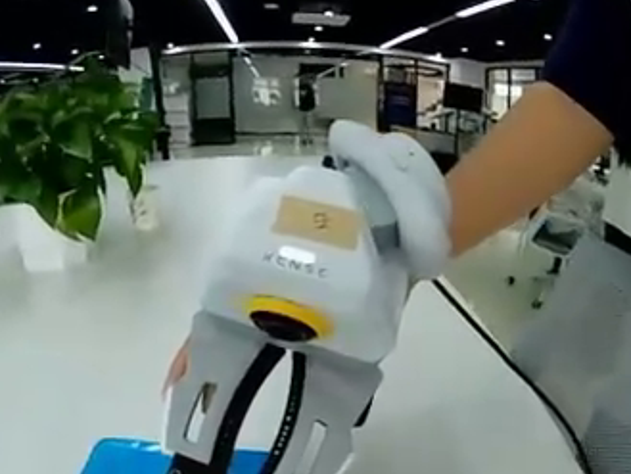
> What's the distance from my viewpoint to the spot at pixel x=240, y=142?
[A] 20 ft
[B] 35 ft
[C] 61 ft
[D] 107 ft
A
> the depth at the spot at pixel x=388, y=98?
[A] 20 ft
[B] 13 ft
A
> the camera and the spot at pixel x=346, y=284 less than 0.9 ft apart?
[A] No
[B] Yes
B
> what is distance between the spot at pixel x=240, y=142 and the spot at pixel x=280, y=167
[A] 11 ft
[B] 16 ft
B
